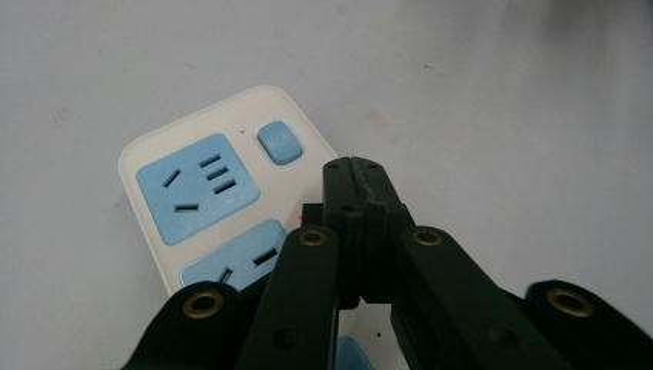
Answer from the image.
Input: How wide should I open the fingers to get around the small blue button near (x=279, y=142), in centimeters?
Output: 1.2 centimeters
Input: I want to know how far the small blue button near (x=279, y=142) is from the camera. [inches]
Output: 4.8 inches
